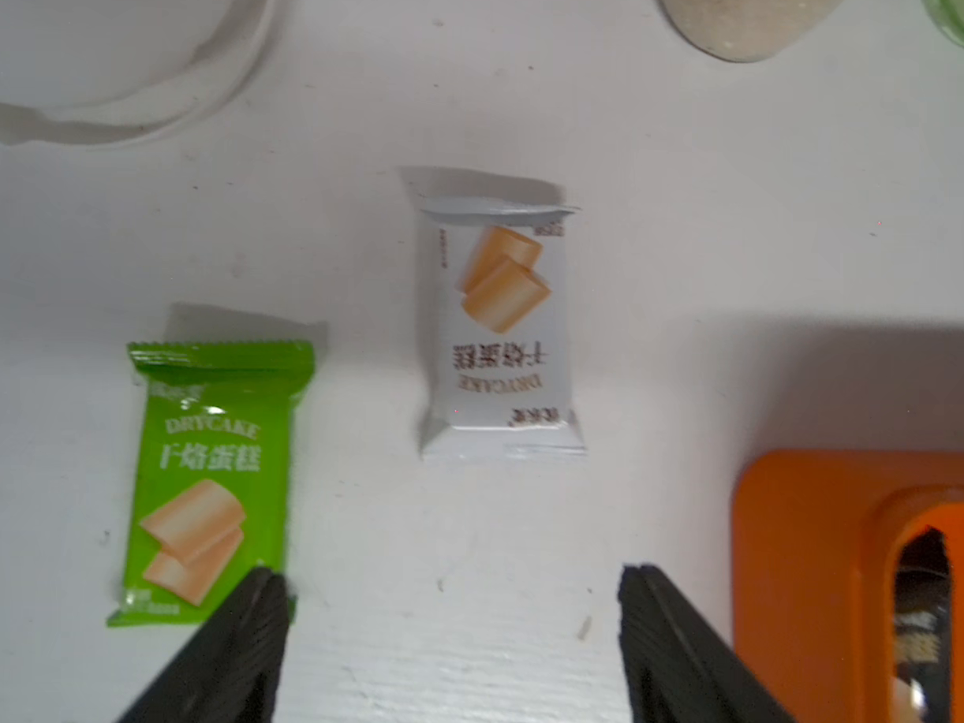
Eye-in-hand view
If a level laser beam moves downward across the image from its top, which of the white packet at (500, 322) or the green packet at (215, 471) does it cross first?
the white packet
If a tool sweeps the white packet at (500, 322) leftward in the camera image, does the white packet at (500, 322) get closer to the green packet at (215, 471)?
yes
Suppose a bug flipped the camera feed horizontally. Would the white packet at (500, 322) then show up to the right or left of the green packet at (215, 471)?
left
